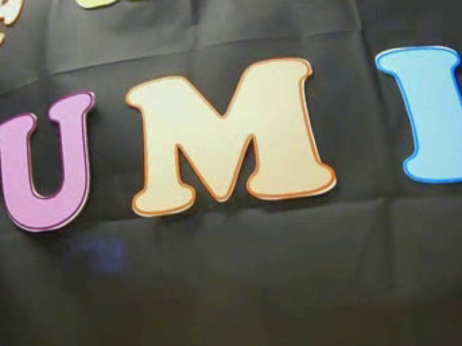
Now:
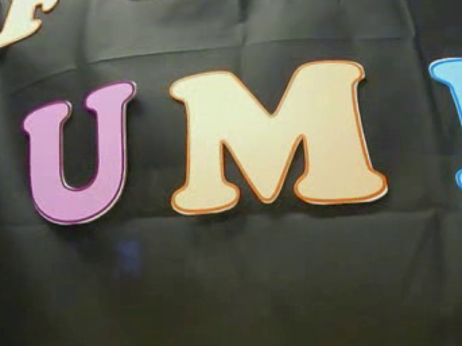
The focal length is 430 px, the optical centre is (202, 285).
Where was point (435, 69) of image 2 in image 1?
[382, 60]
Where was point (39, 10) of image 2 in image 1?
[1, 24]
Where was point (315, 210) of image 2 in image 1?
[268, 205]
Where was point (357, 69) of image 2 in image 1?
[304, 65]
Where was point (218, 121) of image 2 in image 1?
[173, 125]
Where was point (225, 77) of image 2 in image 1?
[178, 81]
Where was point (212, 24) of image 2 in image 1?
[165, 30]
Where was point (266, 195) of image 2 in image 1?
[220, 194]
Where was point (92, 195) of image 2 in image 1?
[60, 203]
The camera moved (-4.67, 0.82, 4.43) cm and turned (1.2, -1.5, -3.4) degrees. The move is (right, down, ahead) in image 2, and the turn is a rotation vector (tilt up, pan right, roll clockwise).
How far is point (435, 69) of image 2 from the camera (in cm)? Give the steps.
Same point in image 1: (382, 60)
Lens distortion: too large to triangulate
Depth ≈ 58.3 cm
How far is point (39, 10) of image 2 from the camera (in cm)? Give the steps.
Same point in image 1: (1, 24)
Lens distortion: too large to triangulate
Depth ≈ 90.1 cm
